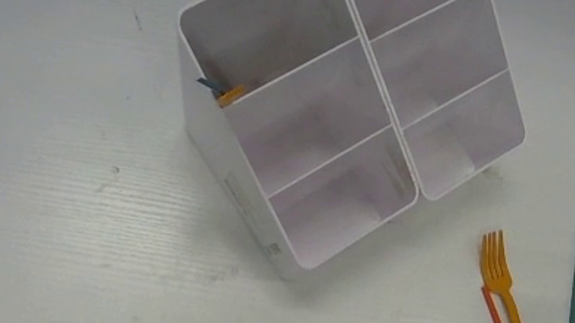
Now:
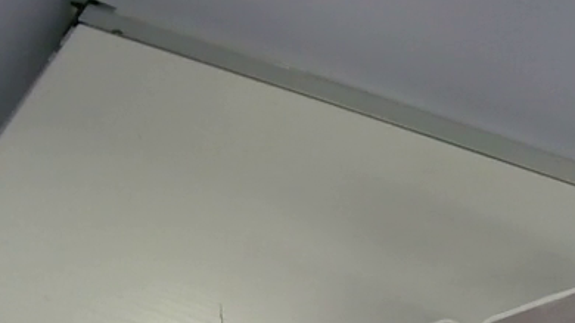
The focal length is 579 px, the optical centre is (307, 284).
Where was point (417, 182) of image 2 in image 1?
out of view
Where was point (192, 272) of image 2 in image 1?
out of view
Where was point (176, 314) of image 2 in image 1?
[98, 23]
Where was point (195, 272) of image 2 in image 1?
out of view
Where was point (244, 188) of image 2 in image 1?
out of view
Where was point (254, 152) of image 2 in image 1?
out of view
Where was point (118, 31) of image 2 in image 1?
out of view
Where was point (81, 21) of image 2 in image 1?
out of view
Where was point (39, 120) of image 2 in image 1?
out of view
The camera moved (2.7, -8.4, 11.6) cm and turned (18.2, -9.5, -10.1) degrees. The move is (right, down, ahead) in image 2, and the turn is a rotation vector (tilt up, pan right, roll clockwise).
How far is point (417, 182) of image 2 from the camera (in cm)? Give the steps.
In image 1: out of view, so can't triangulate
Depth by eye ≈ 41.5 cm
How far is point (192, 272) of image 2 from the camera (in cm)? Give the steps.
In image 1: out of view, so can't triangulate
Depth by eye ≈ 36.9 cm
